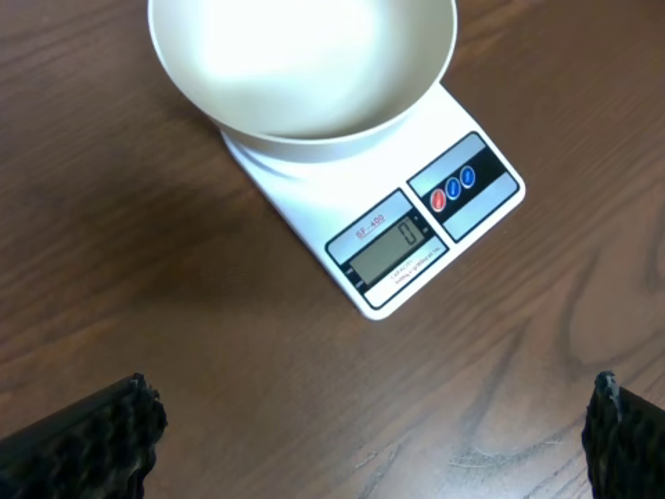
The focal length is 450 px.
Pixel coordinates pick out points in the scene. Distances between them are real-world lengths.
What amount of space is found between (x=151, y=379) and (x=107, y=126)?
183mm

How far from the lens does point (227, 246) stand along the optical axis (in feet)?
1.04

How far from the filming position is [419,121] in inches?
12.58

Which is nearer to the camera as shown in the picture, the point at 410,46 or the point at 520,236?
the point at 410,46

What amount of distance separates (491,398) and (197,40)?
29.4 centimetres

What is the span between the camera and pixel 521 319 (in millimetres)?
304

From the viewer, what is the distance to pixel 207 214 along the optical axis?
32.4cm

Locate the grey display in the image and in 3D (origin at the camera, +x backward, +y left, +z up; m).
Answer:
[388, 243], at (-0.301, -0.038, 0.004)

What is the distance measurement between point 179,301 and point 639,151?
368 mm

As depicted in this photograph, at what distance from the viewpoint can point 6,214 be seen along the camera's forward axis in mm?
323

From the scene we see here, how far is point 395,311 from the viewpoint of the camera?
1.003ft

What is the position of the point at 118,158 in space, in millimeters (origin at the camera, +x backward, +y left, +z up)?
(-335, 151, 64)

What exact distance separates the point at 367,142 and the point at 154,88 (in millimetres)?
196

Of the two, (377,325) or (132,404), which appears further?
(377,325)

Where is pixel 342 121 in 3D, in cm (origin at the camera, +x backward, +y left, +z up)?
(-29.7, -0.8, 8.4)

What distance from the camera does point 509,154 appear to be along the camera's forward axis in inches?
13.31

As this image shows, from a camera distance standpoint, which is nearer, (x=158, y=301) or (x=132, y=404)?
(x=132, y=404)

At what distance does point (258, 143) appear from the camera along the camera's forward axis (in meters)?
0.24
